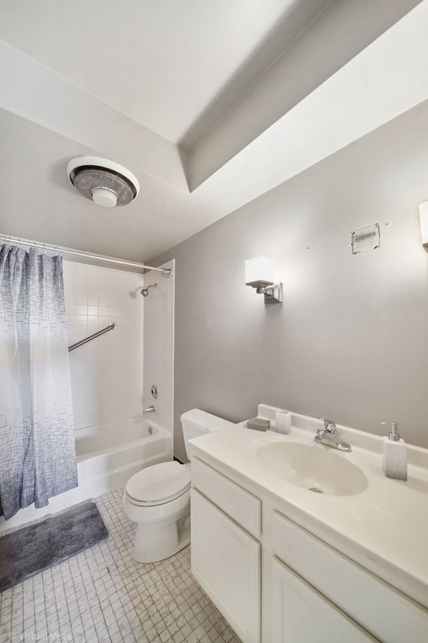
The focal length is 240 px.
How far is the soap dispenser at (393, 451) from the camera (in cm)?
79.2
